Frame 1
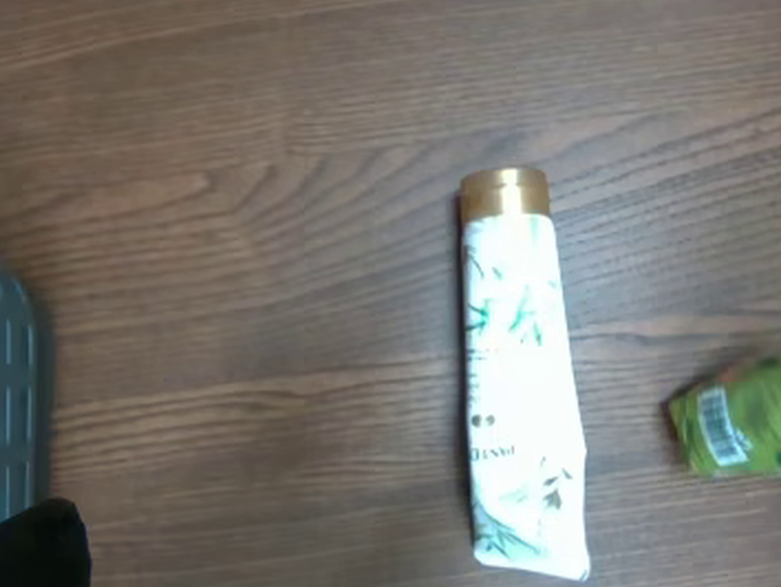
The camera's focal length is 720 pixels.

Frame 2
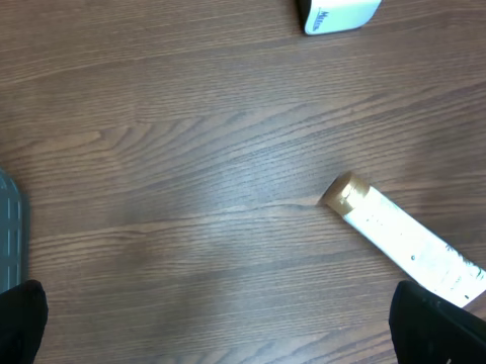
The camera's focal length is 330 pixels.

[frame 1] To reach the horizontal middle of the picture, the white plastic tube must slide left.
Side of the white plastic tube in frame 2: right.
